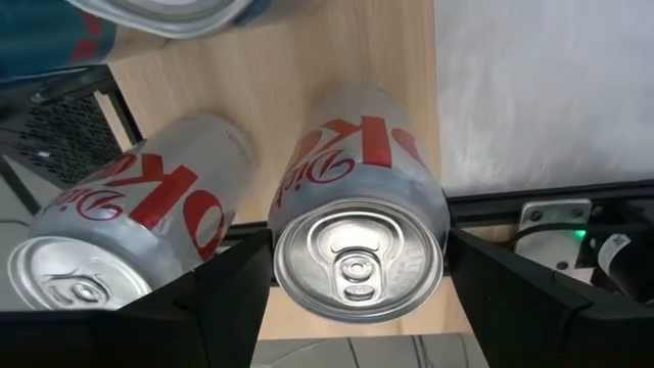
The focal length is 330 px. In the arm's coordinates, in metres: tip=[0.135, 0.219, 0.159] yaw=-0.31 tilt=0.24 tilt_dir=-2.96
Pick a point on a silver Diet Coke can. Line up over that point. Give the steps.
Silver Diet Coke can: at (357, 204)
Going straight down, the gripper lands at: (360, 246)
Gap right in the image ≈ -0.001 m
Gap up in the image ≈ 0.021 m
Image right, in the arm's axes = (cos(yaw), sin(yaw)) = (cos(-0.31), sin(-0.31)) = (0.952, -0.305)
Image up, in the arm's axes = (-sin(yaw), cos(yaw)) = (0.305, 0.952)
Move = gap right * image right + gap up * image up = -0.001 * (0.952, -0.305) + 0.021 * (0.305, 0.952) = (0.005, 0.020) m
Target = tip + move = (0.135, 0.219) + (0.005, 0.020) = (0.140, 0.239) m
Distance to move = sqrt(0.005^2 + 0.020^2) = 0.021 m
Lined up before the move (within 0.02 m)? 0.021 >= 0.02, so no
